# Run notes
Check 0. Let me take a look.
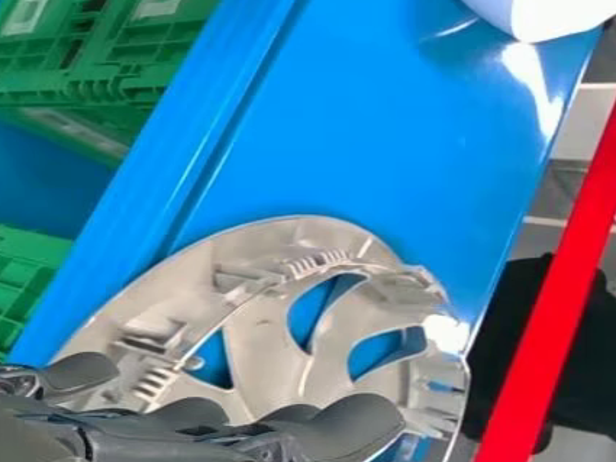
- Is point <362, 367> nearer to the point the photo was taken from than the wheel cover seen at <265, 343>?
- no
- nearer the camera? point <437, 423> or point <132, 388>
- point <132, 388>
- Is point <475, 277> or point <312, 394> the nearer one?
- point <312, 394>
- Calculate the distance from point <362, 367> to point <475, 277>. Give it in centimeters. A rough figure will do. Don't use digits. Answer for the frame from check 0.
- fourteen centimetres
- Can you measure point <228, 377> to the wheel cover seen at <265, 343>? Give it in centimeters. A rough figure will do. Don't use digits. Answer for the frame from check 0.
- two centimetres
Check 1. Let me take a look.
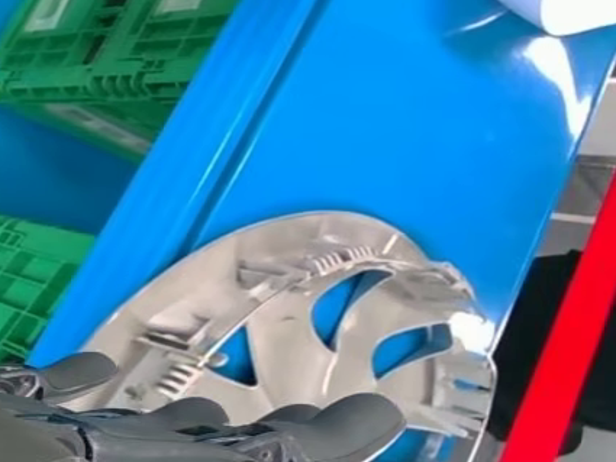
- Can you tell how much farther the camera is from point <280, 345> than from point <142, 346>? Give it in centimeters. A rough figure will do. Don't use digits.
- five centimetres
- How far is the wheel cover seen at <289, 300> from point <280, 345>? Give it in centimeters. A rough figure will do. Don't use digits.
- two centimetres
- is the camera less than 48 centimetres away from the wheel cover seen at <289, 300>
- yes
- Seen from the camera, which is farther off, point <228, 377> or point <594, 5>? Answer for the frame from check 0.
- point <594, 5>
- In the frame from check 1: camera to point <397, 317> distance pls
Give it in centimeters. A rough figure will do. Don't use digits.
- thirty centimetres
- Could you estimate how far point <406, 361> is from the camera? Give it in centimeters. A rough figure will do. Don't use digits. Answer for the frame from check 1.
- thirty-two centimetres
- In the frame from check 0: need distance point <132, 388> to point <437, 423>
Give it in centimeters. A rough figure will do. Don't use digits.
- eighteen centimetres
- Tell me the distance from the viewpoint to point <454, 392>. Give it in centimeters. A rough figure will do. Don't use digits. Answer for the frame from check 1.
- thirty-two centimetres
